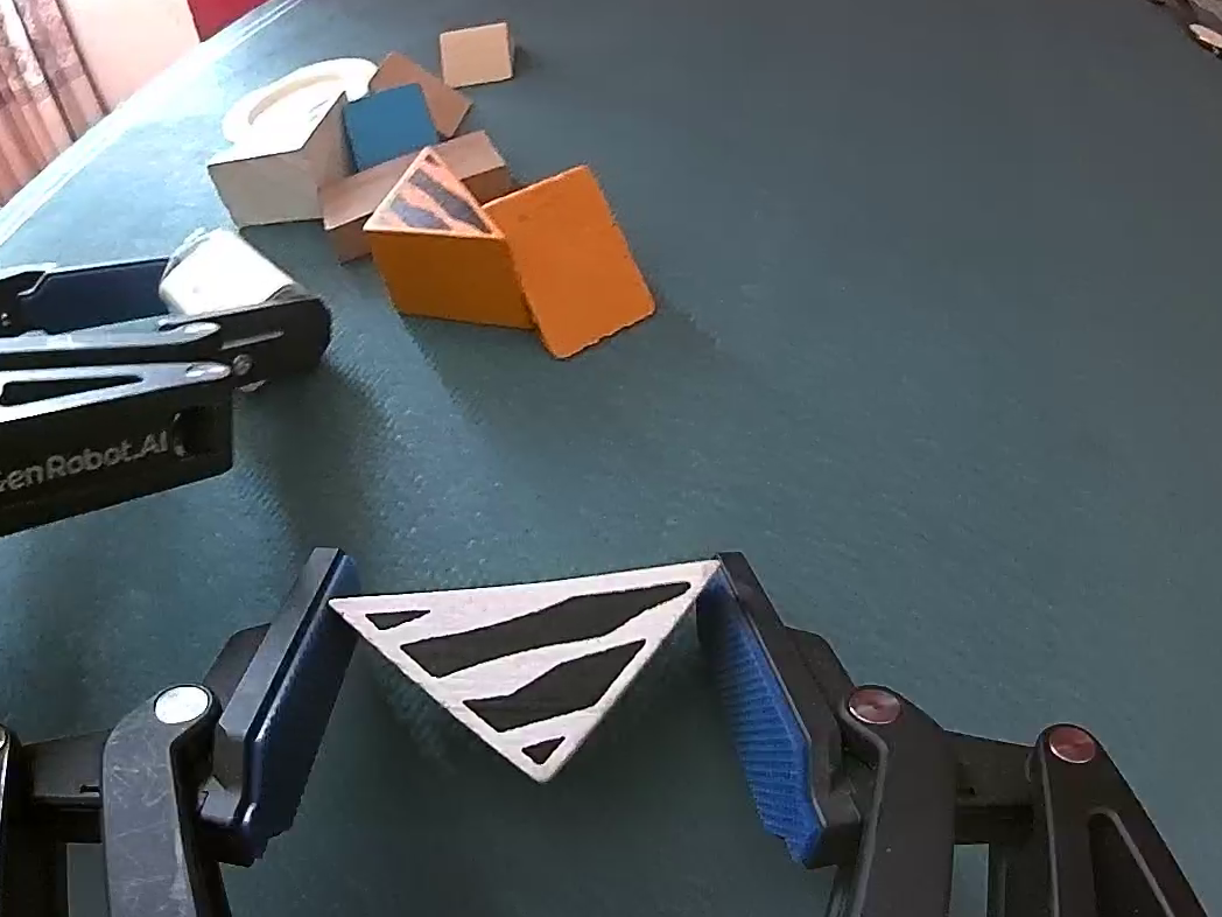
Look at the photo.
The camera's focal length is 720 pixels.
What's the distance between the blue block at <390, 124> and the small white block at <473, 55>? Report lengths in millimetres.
It's about 74 mm.
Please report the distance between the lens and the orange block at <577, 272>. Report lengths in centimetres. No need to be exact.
18 cm, roughly.
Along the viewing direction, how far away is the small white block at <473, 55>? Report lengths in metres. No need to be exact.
Close to 0.29 m.
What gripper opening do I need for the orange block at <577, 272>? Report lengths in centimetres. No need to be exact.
Around 3 cm, I'd say.
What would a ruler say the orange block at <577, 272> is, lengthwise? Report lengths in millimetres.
close to 42 mm
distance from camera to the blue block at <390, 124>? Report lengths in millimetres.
Somewhere near 241 mm.
